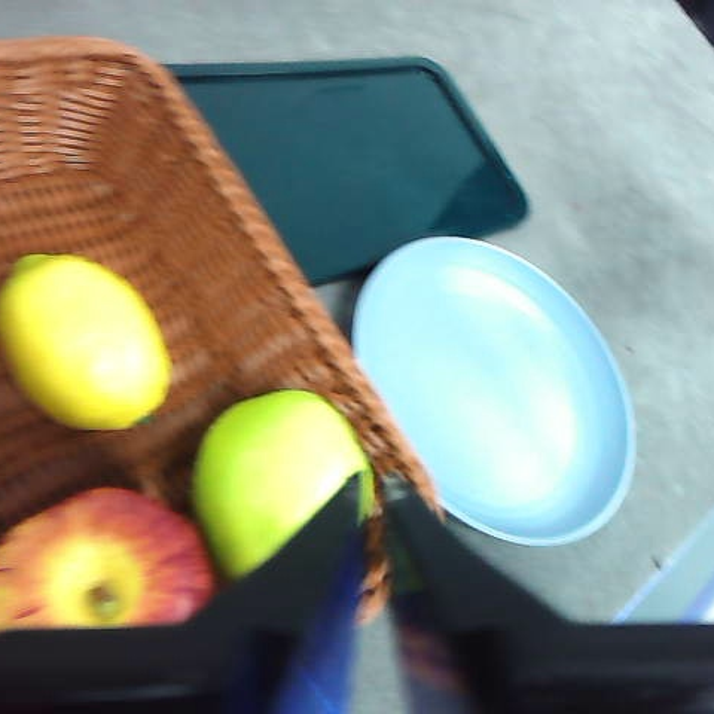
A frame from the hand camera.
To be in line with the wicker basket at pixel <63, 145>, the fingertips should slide 157 mm left.
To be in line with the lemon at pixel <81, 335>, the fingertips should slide 110 mm left.
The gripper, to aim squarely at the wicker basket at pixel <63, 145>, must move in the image up.
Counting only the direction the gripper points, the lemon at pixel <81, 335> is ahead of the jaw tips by 126 mm.
